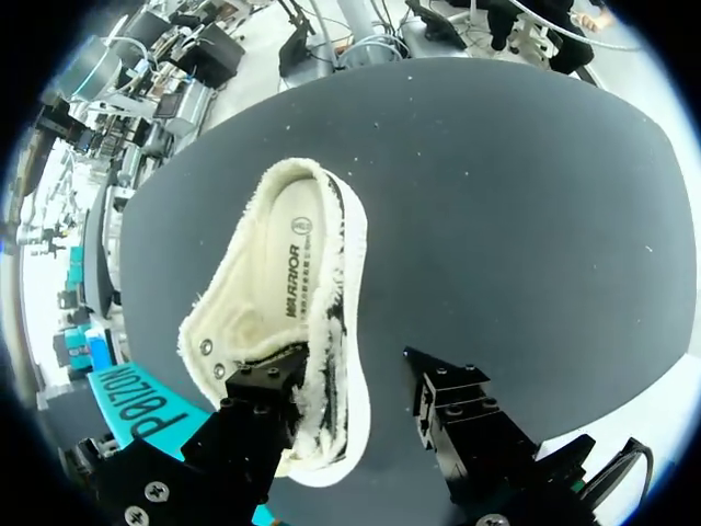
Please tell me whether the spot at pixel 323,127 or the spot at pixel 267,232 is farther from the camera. spot at pixel 323,127
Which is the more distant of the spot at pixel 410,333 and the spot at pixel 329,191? spot at pixel 410,333
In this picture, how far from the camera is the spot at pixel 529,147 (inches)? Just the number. 5.1
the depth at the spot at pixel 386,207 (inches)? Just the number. 6.4
